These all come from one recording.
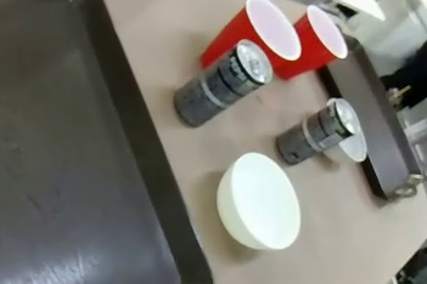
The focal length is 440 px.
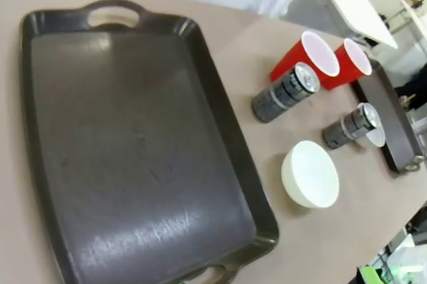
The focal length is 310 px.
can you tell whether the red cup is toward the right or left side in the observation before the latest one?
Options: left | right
right
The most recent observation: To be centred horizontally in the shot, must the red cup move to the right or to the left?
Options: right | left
left
